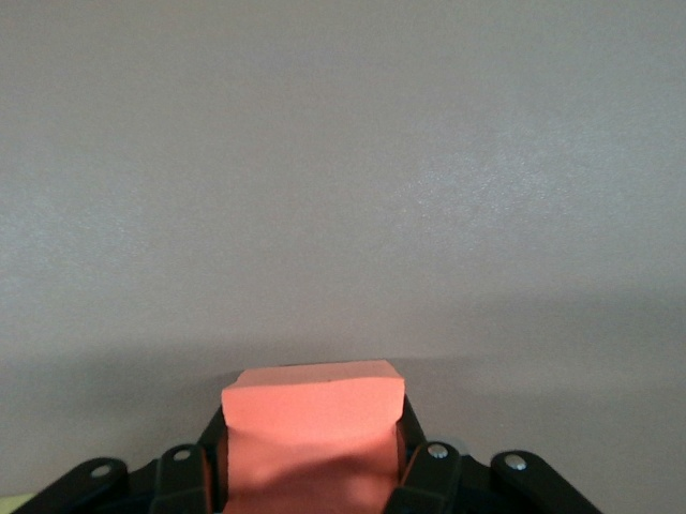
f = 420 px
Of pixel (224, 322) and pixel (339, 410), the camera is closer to pixel (339, 410).
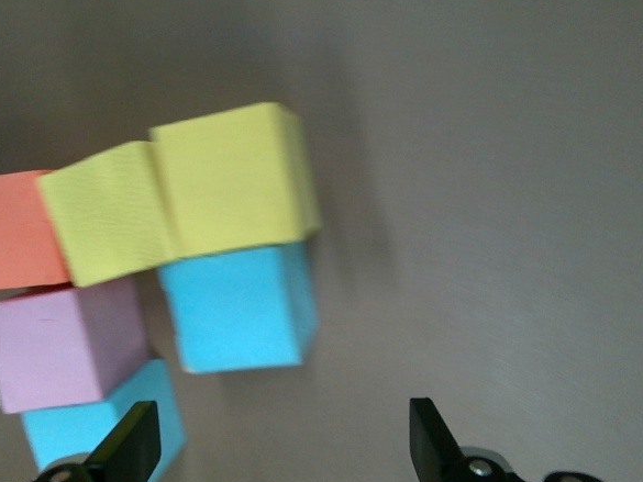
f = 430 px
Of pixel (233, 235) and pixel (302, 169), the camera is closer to pixel (233, 235).
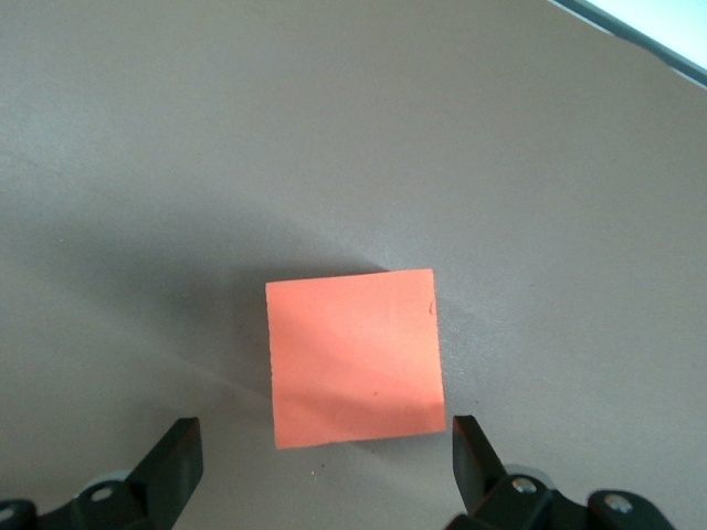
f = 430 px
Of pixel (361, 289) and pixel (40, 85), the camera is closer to pixel (361, 289).
